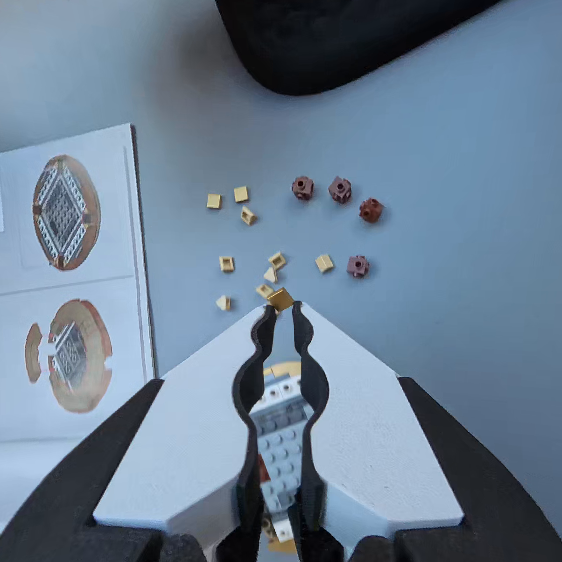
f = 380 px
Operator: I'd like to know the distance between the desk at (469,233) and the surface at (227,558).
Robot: roughly 22.1 cm
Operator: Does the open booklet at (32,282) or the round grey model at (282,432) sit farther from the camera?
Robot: the open booklet
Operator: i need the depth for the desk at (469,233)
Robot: roughly 20.7 cm
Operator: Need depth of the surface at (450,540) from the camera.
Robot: roughly 5.4 cm
